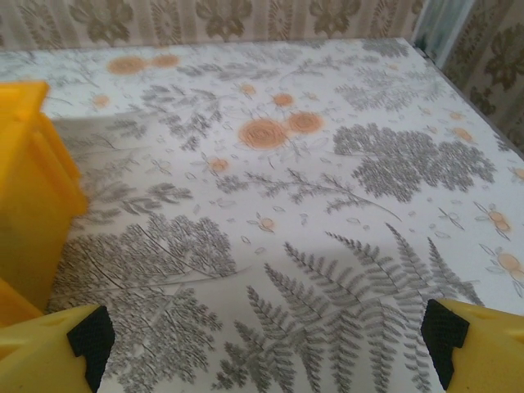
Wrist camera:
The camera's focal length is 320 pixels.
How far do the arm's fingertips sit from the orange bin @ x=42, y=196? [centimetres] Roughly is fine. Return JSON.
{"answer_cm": 15}
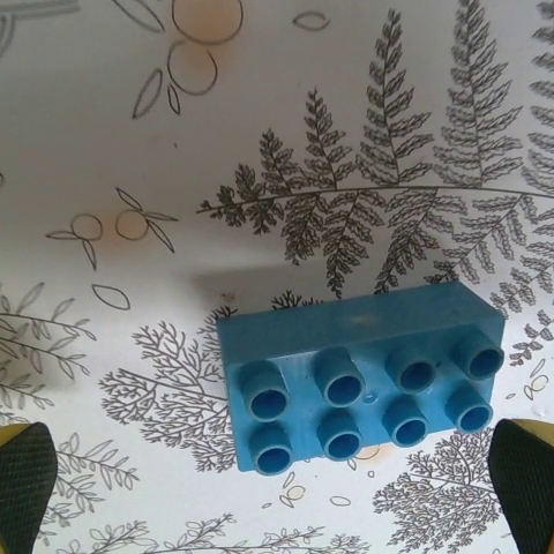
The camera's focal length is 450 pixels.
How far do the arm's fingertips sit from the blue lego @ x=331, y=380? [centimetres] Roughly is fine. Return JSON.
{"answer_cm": 2}
